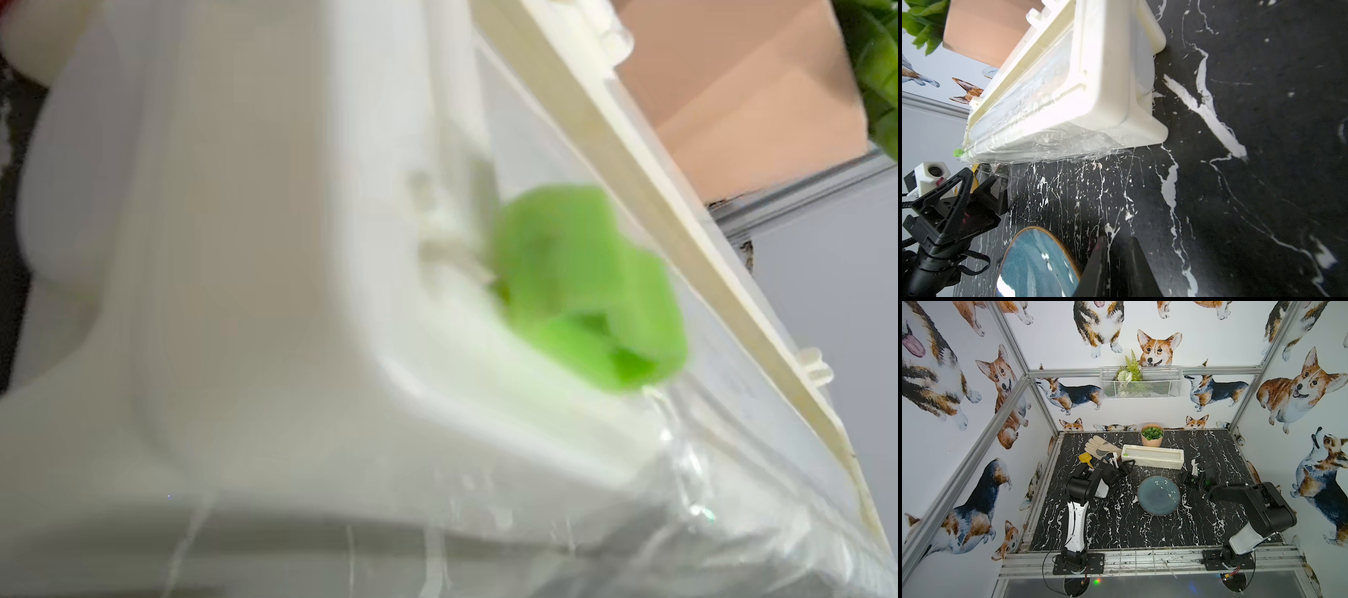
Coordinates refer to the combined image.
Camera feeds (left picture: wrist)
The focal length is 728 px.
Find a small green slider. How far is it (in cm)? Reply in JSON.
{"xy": [588, 288], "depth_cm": 5.9}
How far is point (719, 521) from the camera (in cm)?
9.5
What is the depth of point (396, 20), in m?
0.064
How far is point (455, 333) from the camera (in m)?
0.054
